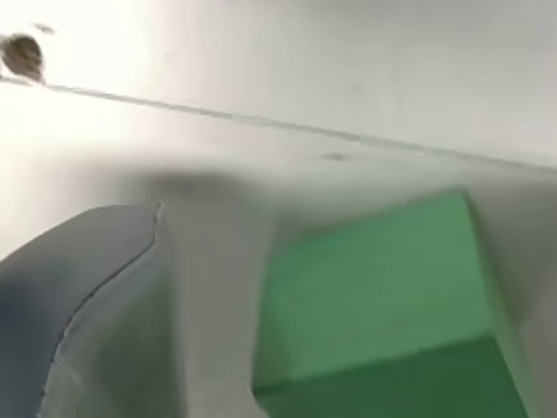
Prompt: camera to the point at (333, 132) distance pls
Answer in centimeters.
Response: 14.7 centimeters.

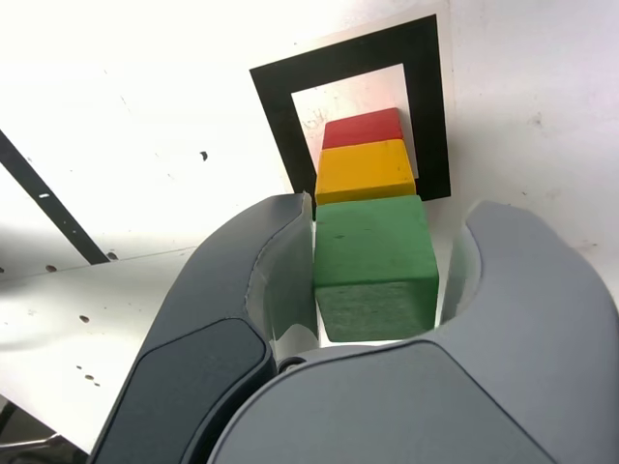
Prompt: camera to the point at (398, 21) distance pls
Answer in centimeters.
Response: 18.3 centimeters.

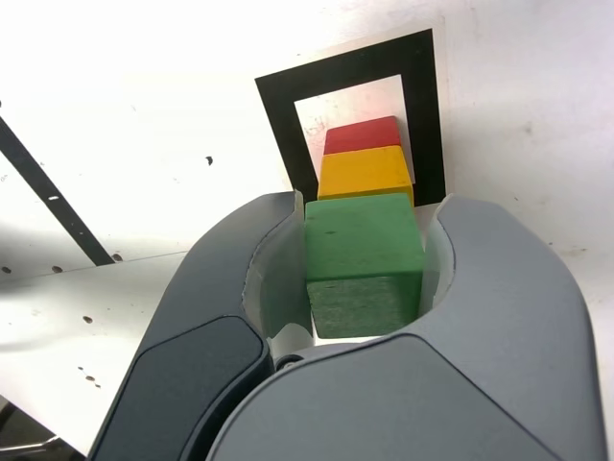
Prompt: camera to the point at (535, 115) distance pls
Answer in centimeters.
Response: 21.0 centimeters.

